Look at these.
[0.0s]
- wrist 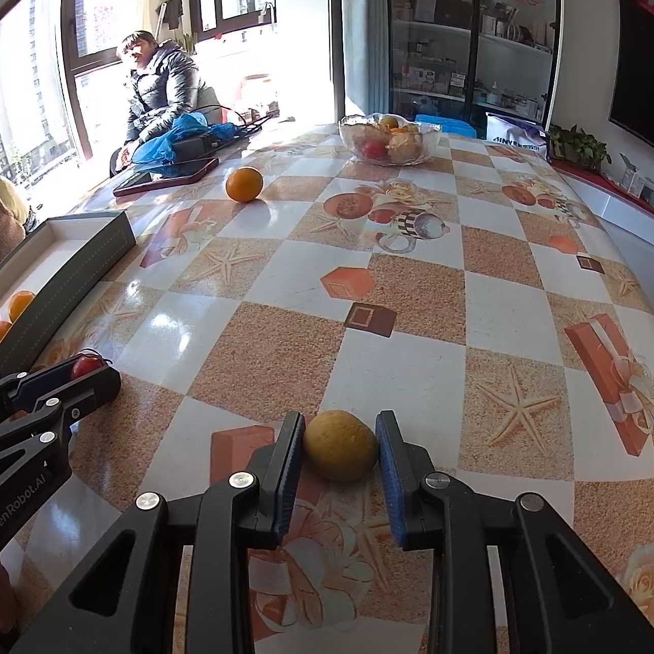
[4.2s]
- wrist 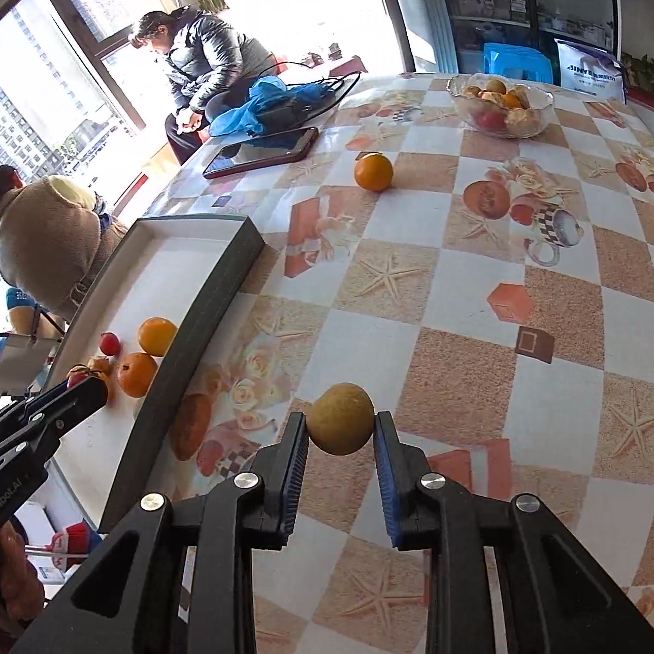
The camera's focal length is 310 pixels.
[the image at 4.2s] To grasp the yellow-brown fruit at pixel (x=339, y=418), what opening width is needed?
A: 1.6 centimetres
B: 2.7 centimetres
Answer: B
